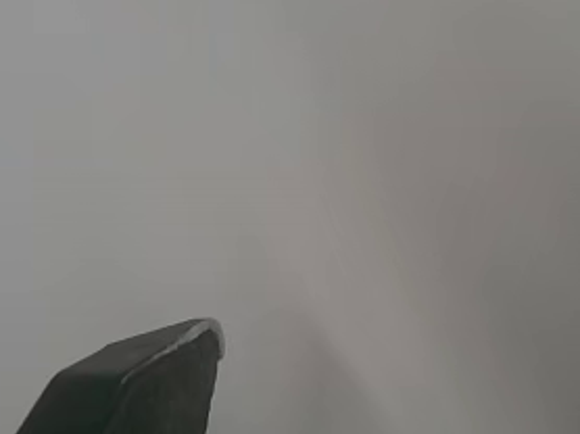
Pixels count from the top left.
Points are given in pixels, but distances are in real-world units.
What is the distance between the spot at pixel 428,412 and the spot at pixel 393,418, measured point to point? 5 mm
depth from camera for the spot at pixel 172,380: 85 mm
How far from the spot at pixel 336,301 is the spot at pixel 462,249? 22 mm
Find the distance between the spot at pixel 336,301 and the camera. 131 mm
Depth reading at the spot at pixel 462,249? 129 mm
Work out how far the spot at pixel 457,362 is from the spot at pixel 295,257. 32 mm
